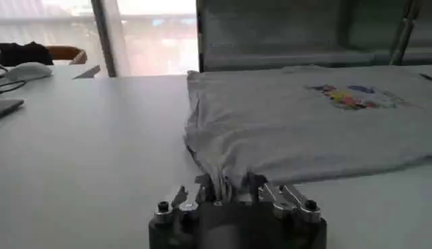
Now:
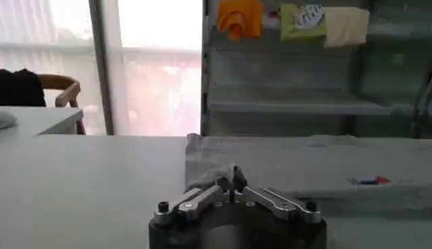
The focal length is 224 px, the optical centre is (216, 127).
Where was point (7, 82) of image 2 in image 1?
[19, 53]
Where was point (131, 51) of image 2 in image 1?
[130, 18]
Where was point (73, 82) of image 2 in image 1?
[79, 51]
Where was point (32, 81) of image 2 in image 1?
[41, 52]
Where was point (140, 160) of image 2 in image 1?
[154, 87]
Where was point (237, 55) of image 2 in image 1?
[230, 14]
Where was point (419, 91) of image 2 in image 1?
[396, 36]
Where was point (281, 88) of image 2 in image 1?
[273, 44]
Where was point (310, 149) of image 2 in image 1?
[282, 76]
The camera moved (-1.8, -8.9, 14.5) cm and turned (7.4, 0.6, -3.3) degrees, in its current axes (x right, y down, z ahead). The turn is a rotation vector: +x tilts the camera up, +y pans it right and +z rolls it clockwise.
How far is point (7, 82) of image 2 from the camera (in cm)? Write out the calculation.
Match in image 1: (19, 53)
Lens distortion: small
Corrected for the turn = (19, 53) rotated by (-7.4, -0.6, 3.3) degrees = (26, 73)
Shift in x = 26 − 7 = 19 px
Pixels from centre = 26 − 216 = -190 px
Depth = (focal length × move right − pixels from centre × move ahead) ÷ shift = (224 × (-1.8) − (-190) × 14.5) ÷ 19 = (-403.2 − (-2755)) ÷ 19 = 2351.8 ÷ 19 = 123.8 cm
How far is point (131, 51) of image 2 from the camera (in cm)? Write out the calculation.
Match in image 1: (130, 18)
Lens distortion: small
Corrected for the turn = (130, 18) rotated by (-7.4, -0.6, 3.3) degrees = (137, 47)
Shift in x = 137 − 131 = 6 px, too small to triangulate
Depth ≈ 149.6 cm
